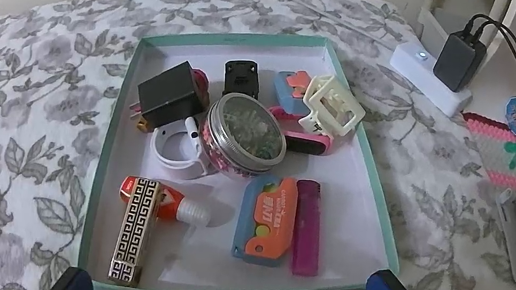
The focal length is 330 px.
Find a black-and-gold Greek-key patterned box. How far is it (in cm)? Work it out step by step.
Position in the image: (135, 233)
Edge pixels: (121, 285), (150, 179)
Size in pixels = √((150 - 121)² + (285 - 179)²) = 110 px
Actual size ≈ 8.0 cm
Depth = focal length × actual size / size in pixels = 330 × 8.0 / 110 = 24.0 cm
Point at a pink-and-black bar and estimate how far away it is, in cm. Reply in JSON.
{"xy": [306, 142], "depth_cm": 28.2}
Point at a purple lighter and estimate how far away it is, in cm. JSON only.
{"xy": [307, 228], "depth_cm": 24.4}
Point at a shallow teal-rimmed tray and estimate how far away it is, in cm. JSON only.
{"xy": [376, 193], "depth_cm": 24.7}
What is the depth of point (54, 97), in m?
0.35
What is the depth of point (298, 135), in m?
0.28
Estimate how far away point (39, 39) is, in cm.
44.1
